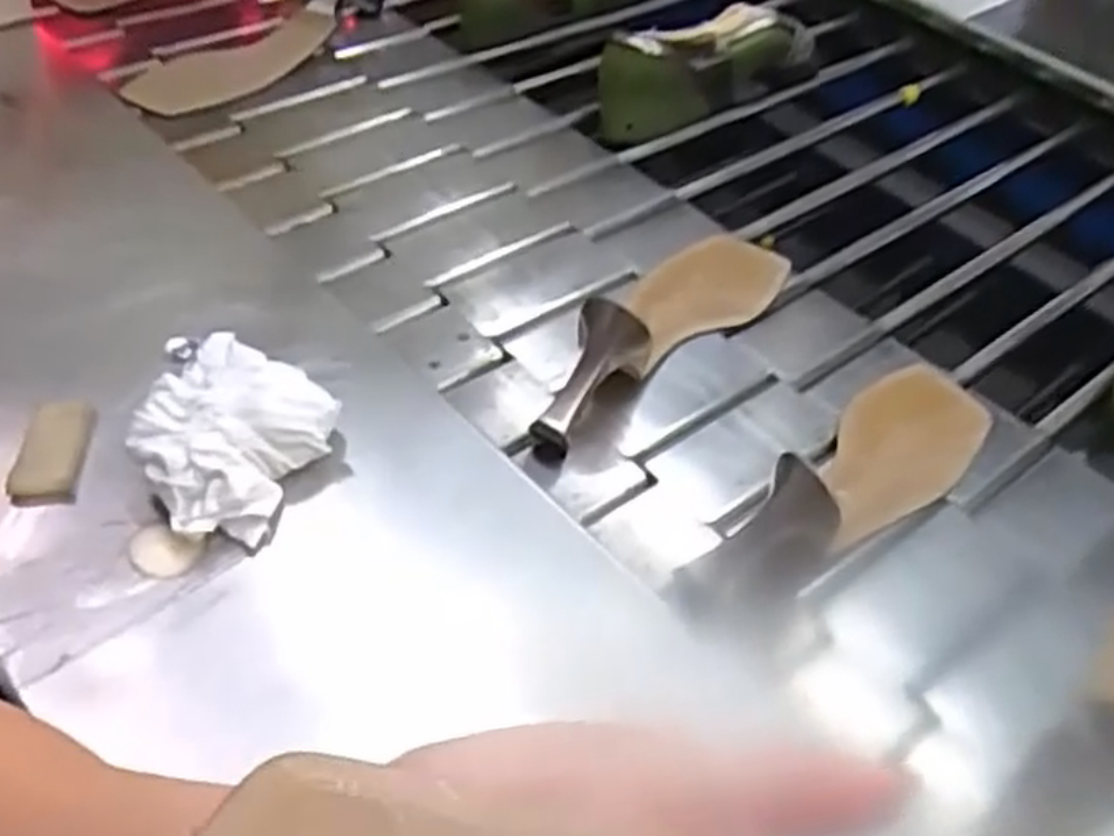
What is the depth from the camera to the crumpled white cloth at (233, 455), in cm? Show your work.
Edges: (291, 364), (177, 532)
Physical span across the view ≈ 10.0 cm
Span in the image = √((291 − 177)² + (532 − 364)²) = 203 px
Focal length ≈ 1060 px
Distance = focal length × physical span / span in the image = 1060 × 10.0 / 203 = 52.2 cm
